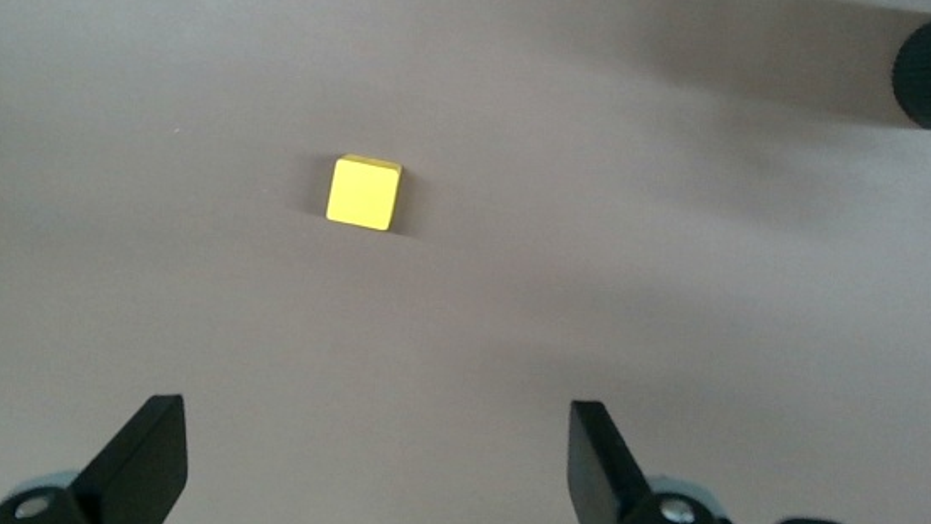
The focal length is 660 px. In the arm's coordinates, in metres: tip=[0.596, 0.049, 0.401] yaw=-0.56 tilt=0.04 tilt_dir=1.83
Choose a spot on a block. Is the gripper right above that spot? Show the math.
Block: at (364, 193)
Spot straight below the gripper: (422, 204)
Gap right in the image ≈ -0.044 m
Gap up in the image ≈ 0.016 m
Image right, in the arm's axes = (cos(yaw), sin(yaw)) = (cos(-0.56), sin(-0.56)) = (0.847, -0.531)
Image up, in the arm's axes = (-sin(yaw), cos(yaw)) = (0.531, 0.847)
Move = gap right × image right + gap up × image up = -0.044 × (0.847, -0.531) + 0.016 × (0.531, 0.847) = (-0.029, 0.037) m
New position = tip + move = (0.596, 0.049) + (-0.029, 0.037) = (0.567, 0.086) m
Length of the move = √((-0.029)² + 0.037²) = 0.047 m
Lined up (within 0.02 m)? 0.047 ≥ 0.02, so no
